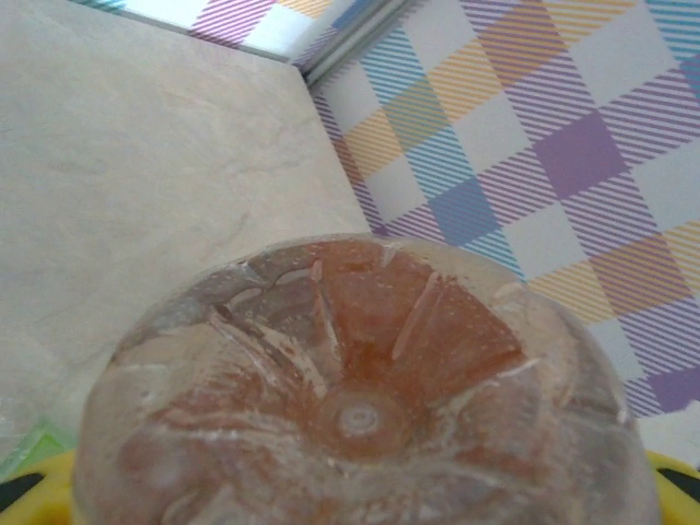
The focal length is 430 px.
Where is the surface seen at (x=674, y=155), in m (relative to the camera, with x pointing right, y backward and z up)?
(0.400, -0.514, 0.131)

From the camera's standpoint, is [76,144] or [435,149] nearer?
[76,144]

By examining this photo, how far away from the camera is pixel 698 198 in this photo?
509mm

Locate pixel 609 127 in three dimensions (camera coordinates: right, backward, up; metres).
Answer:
(0.340, -0.544, 0.175)

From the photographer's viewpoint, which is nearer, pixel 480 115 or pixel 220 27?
pixel 220 27

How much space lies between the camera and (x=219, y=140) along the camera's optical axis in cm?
50.1

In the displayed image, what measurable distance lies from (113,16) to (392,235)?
0.488m

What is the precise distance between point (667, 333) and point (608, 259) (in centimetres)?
11.7

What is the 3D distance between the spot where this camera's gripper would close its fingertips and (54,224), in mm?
334

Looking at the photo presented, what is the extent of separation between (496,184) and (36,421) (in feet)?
1.960

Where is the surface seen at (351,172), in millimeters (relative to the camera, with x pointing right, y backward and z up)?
(14, -763, 162)

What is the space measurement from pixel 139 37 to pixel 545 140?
0.522 metres

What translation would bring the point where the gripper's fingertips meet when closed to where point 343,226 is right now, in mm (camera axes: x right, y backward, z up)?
(0, -534, 89)

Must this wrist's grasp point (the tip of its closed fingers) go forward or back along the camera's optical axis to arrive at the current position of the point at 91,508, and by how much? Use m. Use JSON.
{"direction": "back", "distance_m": 0.038}

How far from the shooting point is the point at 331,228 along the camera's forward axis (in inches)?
23.66

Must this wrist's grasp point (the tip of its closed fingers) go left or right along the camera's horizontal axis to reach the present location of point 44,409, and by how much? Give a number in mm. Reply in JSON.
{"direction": "left", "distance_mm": 199}

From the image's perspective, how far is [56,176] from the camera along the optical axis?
344mm

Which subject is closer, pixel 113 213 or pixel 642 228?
pixel 113 213

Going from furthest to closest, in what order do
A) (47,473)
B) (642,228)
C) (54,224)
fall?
(642,228), (54,224), (47,473)

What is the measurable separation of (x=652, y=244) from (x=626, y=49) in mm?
243

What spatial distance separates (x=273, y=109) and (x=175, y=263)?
307 mm

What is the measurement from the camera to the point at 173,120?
459 mm

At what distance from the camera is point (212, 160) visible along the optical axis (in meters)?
0.481

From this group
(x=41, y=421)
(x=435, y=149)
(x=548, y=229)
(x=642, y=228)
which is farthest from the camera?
(x=435, y=149)

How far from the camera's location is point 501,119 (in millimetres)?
613

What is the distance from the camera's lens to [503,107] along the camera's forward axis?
1.995ft

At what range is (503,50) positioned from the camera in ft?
1.950
